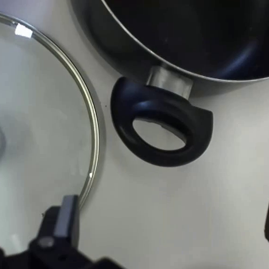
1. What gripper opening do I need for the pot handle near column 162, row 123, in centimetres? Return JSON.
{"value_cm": 7.6}
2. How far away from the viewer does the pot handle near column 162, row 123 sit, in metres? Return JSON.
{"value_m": 0.259}
